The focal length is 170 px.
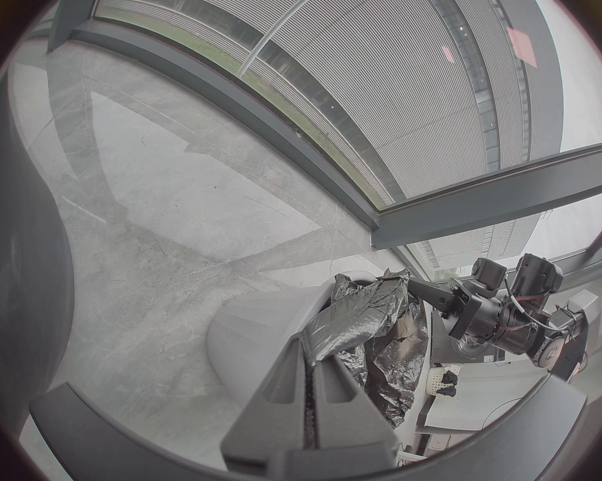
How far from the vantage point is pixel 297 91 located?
37.9cm

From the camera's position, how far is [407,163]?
1.690 feet

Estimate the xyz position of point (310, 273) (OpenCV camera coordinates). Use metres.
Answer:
(0.025, 0.086, 0.451)

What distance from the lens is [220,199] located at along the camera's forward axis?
1.065ft

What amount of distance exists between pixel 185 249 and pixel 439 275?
6.291 feet

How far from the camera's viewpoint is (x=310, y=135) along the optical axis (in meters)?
0.497

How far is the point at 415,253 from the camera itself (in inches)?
42.44

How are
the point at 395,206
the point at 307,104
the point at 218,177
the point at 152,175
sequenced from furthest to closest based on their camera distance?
the point at 395,206, the point at 307,104, the point at 218,177, the point at 152,175

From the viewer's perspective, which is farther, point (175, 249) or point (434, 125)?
point (434, 125)

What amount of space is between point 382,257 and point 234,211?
0.725 m

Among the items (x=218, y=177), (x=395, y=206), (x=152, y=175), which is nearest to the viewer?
(x=152, y=175)

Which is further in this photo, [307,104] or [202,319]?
[307,104]

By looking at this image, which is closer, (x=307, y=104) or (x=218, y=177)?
(x=218, y=177)

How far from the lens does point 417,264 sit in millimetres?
1159

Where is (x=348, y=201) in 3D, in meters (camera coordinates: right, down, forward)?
(0.174, -0.146, 0.622)

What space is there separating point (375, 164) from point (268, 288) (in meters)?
0.531

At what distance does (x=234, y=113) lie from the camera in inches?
14.63

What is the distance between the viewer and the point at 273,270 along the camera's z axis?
0.375 meters

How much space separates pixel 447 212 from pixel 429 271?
108.4 centimetres

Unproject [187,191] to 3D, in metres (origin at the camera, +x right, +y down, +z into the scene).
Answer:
(-0.208, -0.090, 0.282)

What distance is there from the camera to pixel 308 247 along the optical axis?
46.6 cm

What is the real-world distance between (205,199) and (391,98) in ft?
1.675

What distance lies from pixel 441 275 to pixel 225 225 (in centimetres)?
186.1
